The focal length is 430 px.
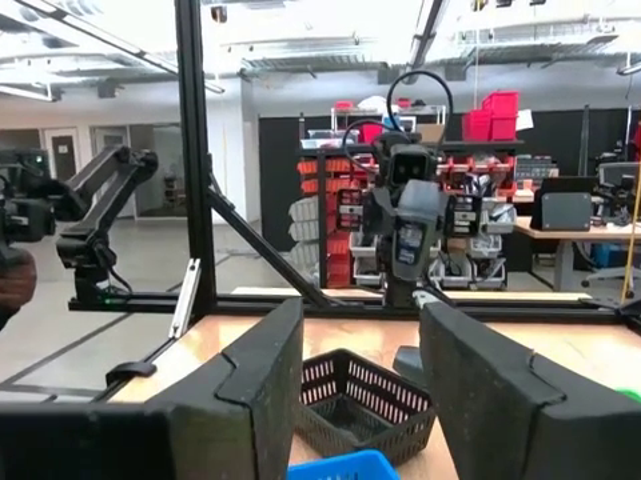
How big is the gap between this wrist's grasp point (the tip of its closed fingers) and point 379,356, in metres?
0.51

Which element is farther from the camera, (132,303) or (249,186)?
(249,186)

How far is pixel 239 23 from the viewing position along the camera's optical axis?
4071 mm

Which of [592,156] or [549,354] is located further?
[592,156]

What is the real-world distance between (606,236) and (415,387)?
2039 millimetres

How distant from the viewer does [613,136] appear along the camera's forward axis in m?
4.12

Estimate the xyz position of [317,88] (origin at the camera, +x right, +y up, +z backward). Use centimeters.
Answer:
(-3.6, 163.8, -468.8)

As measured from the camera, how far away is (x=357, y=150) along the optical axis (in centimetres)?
232.1

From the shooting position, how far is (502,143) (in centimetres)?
210.9

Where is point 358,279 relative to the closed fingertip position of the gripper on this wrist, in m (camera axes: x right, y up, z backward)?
(0.186, -0.183, -2.124)

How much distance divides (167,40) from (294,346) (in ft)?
15.63

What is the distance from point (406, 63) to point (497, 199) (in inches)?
116.04

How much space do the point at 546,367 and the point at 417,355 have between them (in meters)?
0.49

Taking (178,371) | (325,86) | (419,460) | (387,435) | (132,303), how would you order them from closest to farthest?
(387,435), (419,460), (178,371), (132,303), (325,86)

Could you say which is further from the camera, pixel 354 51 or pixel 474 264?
pixel 354 51

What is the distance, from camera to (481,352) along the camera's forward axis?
73 millimetres

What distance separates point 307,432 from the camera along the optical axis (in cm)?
40.0

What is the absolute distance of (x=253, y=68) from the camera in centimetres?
465.4

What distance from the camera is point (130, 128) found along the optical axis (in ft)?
15.35

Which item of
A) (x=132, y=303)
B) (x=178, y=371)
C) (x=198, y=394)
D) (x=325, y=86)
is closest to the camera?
(x=198, y=394)

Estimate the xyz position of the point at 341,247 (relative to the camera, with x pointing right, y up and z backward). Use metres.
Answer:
(0.115, -0.041, -2.416)

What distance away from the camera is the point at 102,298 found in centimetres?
80.0

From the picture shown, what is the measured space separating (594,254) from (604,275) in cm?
36.8

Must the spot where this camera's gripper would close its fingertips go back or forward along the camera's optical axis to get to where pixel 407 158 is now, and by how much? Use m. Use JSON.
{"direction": "forward", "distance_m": 0.444}

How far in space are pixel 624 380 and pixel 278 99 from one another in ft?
15.13

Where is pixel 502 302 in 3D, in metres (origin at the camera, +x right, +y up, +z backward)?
(0.318, -0.108, -0.757)

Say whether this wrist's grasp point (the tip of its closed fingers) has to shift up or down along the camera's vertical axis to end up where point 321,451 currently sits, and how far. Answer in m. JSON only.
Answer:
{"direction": "down", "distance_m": 0.172}
